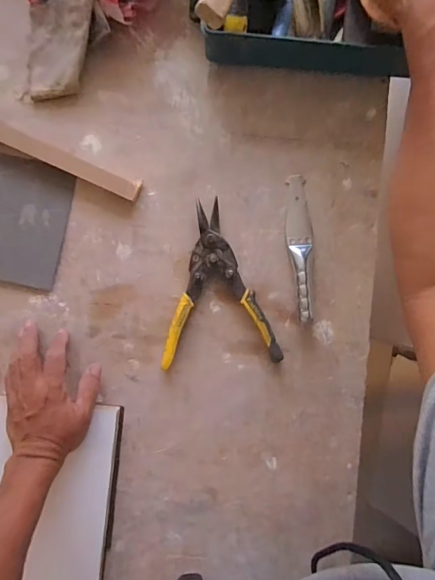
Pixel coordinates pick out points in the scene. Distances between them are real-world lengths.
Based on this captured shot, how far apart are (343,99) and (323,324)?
315mm

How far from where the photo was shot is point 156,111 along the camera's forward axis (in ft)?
1.756

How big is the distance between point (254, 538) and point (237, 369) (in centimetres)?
24.5

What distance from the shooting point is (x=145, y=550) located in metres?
0.543

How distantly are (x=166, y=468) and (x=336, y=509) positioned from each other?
25.2 cm

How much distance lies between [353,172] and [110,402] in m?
0.467

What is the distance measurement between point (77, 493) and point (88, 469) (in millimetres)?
30

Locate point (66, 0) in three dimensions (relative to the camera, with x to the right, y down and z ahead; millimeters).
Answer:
(-188, -361, 485)

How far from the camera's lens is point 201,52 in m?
0.529

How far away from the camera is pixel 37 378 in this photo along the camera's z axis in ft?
1.595

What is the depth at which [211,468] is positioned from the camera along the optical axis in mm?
551

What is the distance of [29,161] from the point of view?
1.702 feet

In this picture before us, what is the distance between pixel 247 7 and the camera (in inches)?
18.64

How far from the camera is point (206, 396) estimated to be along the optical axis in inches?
21.60

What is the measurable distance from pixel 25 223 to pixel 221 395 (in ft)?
1.173

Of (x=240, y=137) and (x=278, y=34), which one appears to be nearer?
(x=278, y=34)

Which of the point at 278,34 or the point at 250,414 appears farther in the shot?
the point at 250,414

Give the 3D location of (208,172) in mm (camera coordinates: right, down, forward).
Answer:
(-13, -161, 533)

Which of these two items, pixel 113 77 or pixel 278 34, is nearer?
pixel 278 34

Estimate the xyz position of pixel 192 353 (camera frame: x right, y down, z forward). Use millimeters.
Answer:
(-36, 90, 547)

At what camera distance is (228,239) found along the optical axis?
1.750ft
